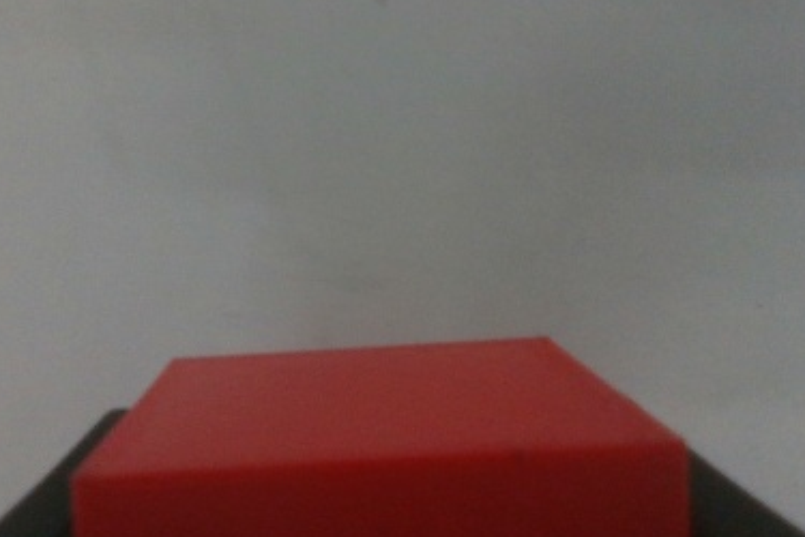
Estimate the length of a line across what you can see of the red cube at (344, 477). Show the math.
True size ≈ 6.0 cm
Edges: (76, 477), (688, 477)
Size in pixels = 688 - 76 = 612 px
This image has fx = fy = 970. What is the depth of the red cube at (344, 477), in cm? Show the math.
Depth = focal length × true size / size in pixels = 970 × 6.0 / 612 = 9.5 cm
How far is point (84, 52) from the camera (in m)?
0.181
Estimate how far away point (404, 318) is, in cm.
17.5
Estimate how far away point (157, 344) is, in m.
0.175
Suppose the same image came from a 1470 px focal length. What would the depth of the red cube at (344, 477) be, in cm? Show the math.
Depth = focal length × true size / size in pixels = 1470 × 6.0 / 612 = 14.4 cm
